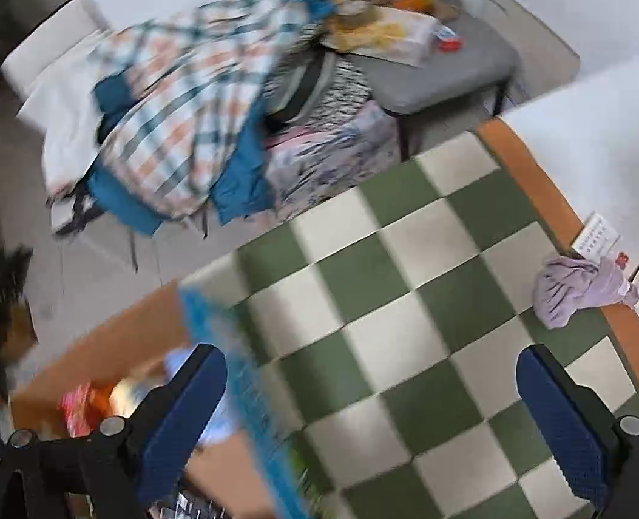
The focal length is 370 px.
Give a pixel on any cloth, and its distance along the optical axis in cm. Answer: (585, 286), 28.1 cm
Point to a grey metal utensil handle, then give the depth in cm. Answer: I can't answer that: there isn't a grey metal utensil handle in the photo.
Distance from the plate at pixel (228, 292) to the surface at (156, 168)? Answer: No plate in view, so I can't say.
